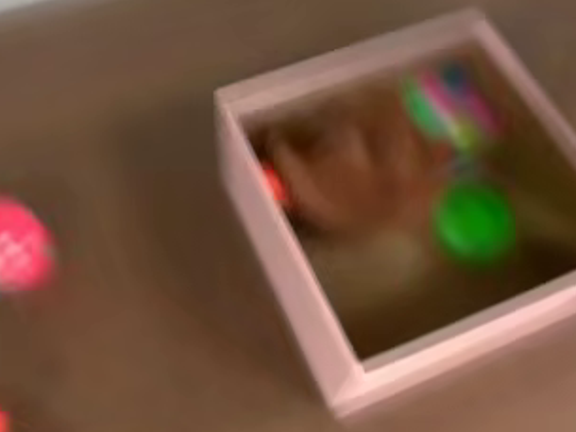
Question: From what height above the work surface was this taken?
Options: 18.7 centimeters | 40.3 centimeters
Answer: 40.3 centimeters

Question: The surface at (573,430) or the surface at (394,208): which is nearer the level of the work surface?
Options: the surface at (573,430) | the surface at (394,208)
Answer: the surface at (573,430)

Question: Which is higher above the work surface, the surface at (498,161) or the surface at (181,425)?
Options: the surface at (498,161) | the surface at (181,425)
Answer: the surface at (498,161)

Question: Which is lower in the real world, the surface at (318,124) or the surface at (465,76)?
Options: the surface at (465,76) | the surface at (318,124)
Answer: the surface at (465,76)

